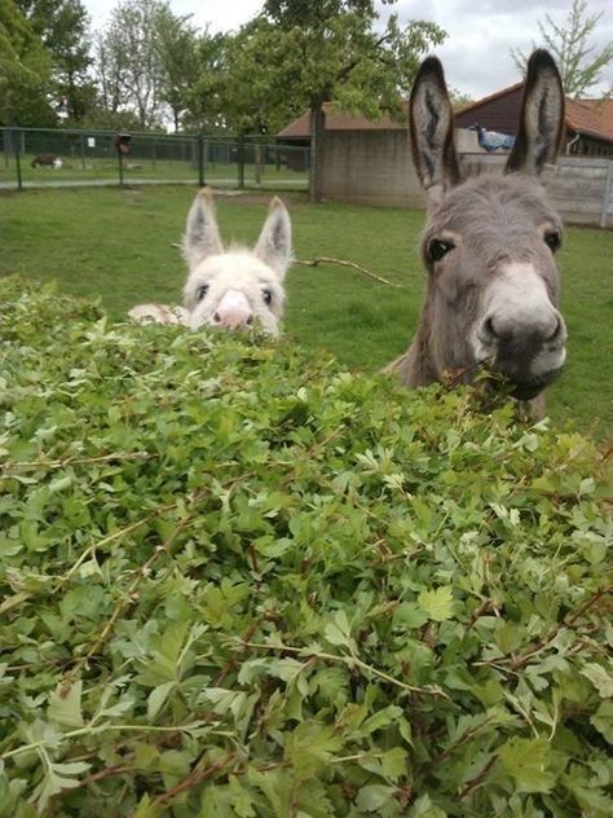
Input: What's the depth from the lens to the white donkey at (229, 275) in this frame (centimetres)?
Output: ~216.9 cm
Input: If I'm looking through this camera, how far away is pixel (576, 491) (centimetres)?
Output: ~105.8 cm
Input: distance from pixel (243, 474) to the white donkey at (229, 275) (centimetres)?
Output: ~118.4 cm
